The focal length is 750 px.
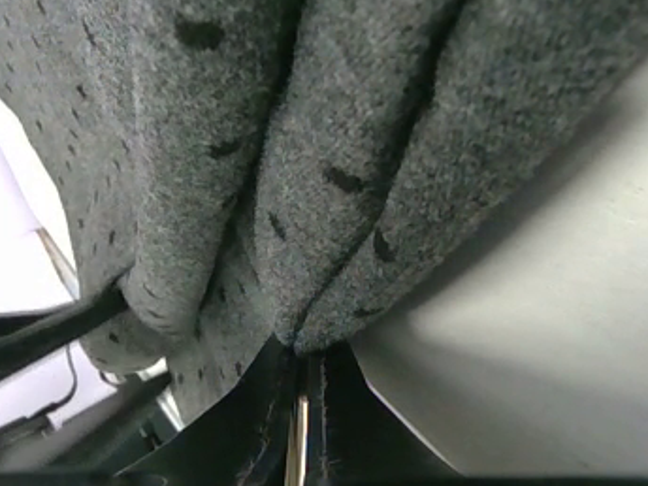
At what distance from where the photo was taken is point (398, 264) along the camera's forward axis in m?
0.087

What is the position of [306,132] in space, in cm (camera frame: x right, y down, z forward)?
(-0.2, -1.2, 8.3)

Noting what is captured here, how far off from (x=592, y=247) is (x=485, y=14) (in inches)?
1.01

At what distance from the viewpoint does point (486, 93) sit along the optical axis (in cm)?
6.2

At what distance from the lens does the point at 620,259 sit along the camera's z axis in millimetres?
68

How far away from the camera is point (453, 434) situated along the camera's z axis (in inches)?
4.50

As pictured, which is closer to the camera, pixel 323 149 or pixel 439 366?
pixel 323 149

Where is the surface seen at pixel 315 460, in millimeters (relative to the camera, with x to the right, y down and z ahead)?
(-1, 24, 82)

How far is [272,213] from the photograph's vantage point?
100 mm

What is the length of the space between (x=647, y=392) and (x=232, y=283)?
0.103 m

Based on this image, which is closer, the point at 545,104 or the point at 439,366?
the point at 545,104

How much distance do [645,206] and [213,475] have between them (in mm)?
48

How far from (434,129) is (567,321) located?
2.6cm

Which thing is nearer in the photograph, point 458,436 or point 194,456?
point 194,456

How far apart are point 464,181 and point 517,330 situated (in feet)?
0.080

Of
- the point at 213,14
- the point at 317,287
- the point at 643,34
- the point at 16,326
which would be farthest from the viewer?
the point at 16,326

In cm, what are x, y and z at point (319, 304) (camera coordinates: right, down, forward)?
(-0.1, 0.9, 10.7)

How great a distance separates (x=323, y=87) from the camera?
7.7 centimetres

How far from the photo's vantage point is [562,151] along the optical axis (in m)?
0.067

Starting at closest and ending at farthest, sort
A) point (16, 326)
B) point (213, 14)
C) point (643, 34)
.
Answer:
point (643, 34) → point (213, 14) → point (16, 326)

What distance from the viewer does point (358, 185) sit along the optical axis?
8.1 centimetres

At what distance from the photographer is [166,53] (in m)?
0.082
